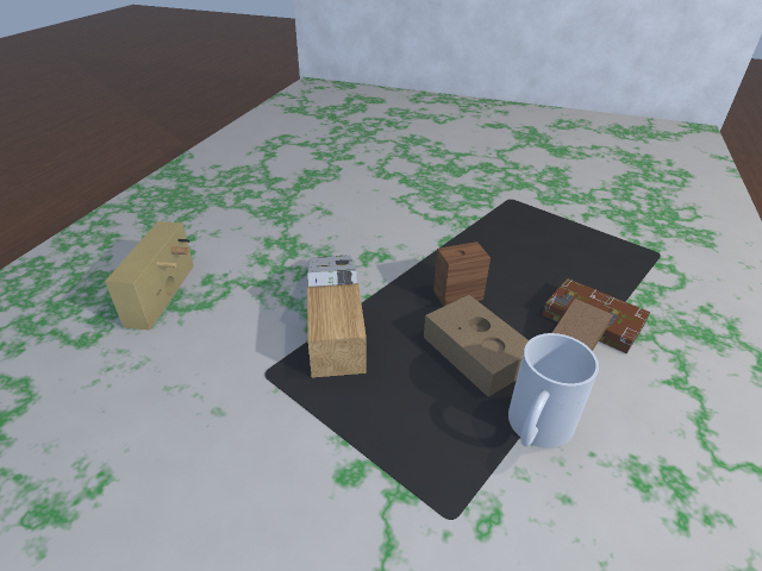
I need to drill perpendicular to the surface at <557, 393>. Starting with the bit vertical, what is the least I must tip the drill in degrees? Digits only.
90
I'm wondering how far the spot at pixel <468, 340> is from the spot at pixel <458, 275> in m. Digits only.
0.11
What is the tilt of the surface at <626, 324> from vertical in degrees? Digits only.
90
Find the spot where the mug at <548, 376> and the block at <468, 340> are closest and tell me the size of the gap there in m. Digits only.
0.02
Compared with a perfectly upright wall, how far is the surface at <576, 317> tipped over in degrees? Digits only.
75
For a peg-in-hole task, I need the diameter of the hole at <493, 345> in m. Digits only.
0.03
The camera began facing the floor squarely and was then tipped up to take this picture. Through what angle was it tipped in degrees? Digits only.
52
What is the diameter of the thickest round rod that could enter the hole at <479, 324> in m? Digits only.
0.03
